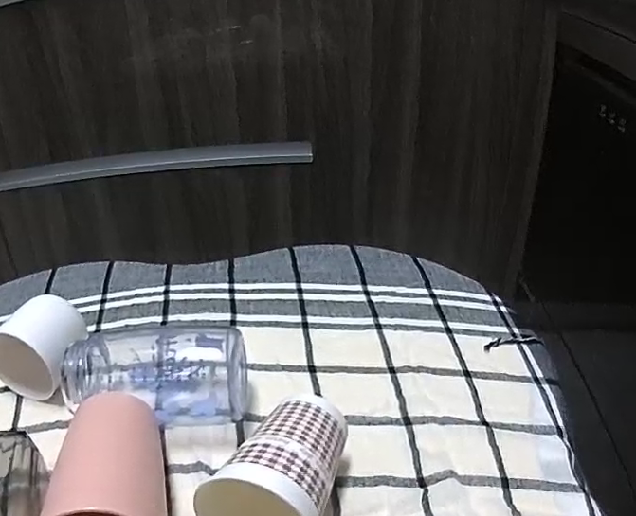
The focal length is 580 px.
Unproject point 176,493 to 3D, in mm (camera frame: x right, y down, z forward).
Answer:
(-91, 152, 348)

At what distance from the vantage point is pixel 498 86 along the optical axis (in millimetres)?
961

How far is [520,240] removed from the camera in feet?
3.674

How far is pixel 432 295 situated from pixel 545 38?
62.8 cm

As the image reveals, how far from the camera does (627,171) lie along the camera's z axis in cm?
71.7

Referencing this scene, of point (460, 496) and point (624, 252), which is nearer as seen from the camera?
point (460, 496)

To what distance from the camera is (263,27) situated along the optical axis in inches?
35.02

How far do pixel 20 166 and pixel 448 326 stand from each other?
0.830m

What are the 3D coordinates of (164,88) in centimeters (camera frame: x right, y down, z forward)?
(-24.4, -29.2, 92.8)

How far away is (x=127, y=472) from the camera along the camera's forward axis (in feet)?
0.951

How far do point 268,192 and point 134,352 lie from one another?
0.694 m

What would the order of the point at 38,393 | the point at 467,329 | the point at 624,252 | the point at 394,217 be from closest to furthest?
the point at 38,393 → the point at 467,329 → the point at 624,252 → the point at 394,217

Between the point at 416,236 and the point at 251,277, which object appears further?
the point at 416,236

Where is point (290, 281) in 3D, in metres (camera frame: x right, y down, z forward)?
(-0.026, 0.022, 0.554)

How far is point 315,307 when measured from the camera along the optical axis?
1.710 ft

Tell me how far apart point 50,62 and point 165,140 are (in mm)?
244

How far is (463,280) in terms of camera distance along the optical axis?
1.847 feet

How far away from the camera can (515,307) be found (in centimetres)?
112.4

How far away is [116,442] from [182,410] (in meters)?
0.076

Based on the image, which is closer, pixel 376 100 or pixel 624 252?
pixel 624 252

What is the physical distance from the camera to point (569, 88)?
86.1cm

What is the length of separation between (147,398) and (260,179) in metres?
0.699

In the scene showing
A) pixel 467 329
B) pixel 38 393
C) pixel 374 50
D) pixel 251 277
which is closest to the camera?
pixel 38 393
